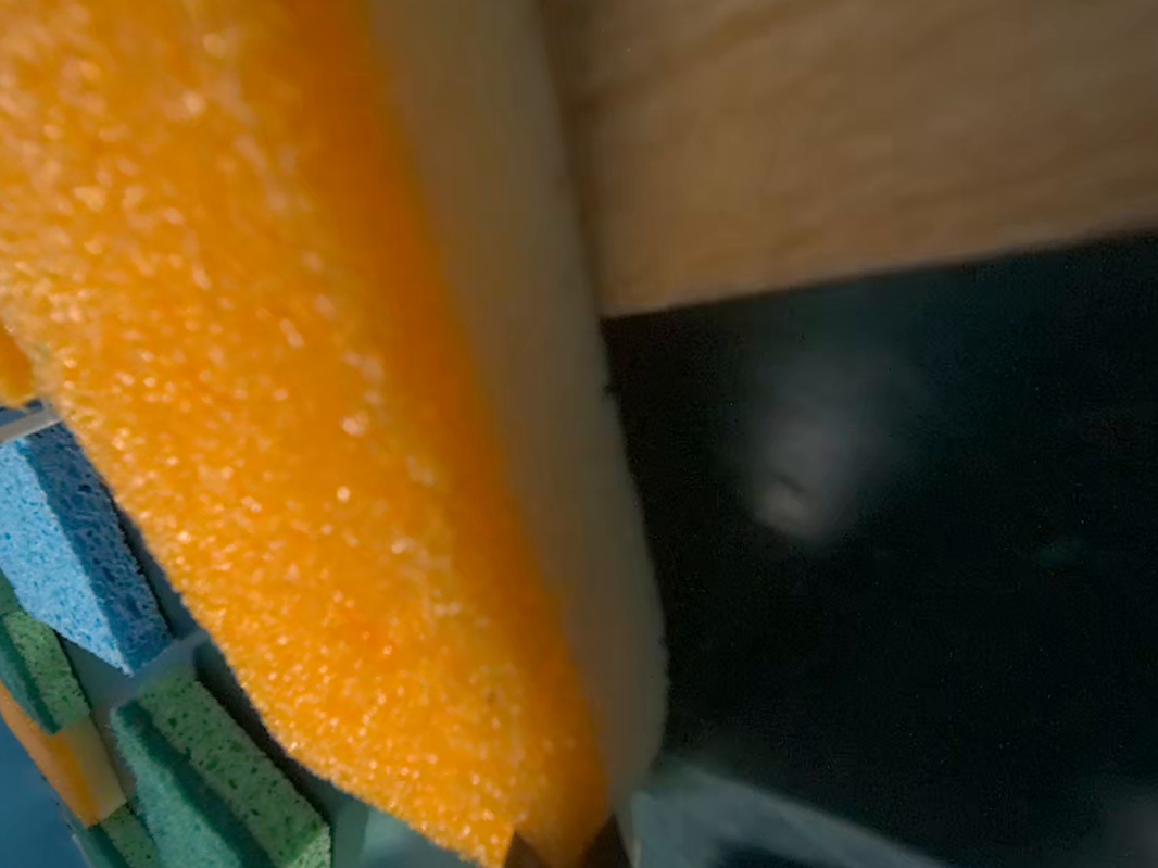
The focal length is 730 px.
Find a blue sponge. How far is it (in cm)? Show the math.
Location: (33, 488)
Edge pixels: (9, 443), (127, 674)
Span in the image = sqrt((127 - 9)^2 + (674 - 443)^2) = 259 px
True span ≈ 6.7 cm
Distance = focal length * true span / span in the image = 730 * 6.7 / 259 = 18.9 cm
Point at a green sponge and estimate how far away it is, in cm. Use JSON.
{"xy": [19, 646], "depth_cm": 33.1}
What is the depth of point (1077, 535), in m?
0.056
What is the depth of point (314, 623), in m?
0.077
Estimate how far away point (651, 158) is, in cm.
5.3
